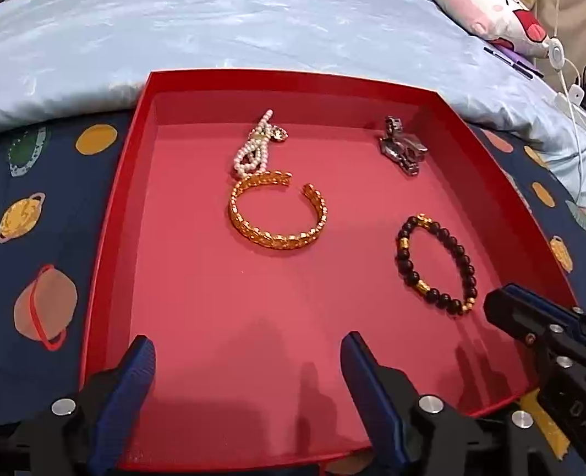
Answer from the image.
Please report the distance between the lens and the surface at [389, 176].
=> 24.9 centimeters
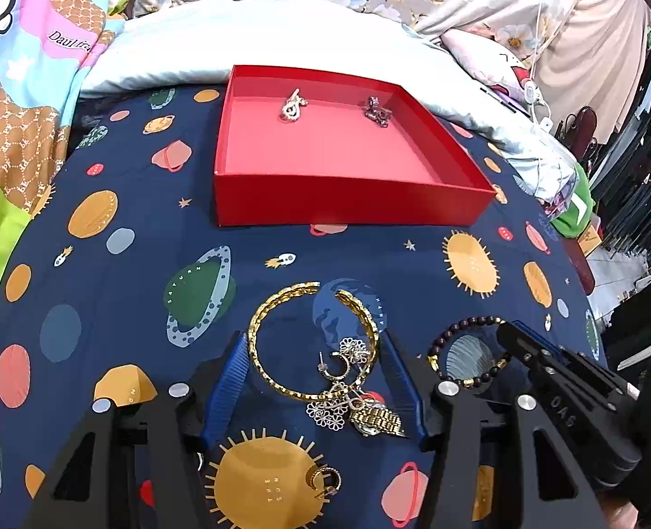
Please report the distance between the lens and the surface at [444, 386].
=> 7.4 centimeters
